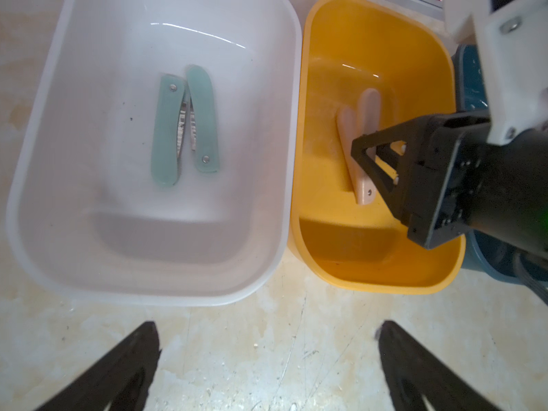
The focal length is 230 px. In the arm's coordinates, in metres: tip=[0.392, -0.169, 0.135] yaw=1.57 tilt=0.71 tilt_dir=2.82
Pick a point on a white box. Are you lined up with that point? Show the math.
White box: pixel (42, 107)
Where the gripper would land if lowered straight down: (242, 304)
Error right in the picture: about -0.120 m
Error up in the picture: about 0.107 m
Picture right, in the arm's axes = (cos(yaw), sin(yaw)) = (cos(1.57), sin(1.57)) = (0.001, 1.000)
Picture up, in the arm's axes = (-sin(yaw), cos(yaw)) = (-1.000, 0.001)
Move = error right * picture right + error up * picture up = -0.120 * (0.001, 1.000) + 0.107 * (-1.000, 0.001) = (-0.107, -0.120) m
Target = tip + move = (0.392, -0.169) + (-0.107, -0.120) = (0.285, -0.289) m
Length of the move = sqrt((-0.107)^2 + (-0.120)^2) = 0.161 m
Lined up (within 0.02 m)? 0.161 >= 0.02, so no
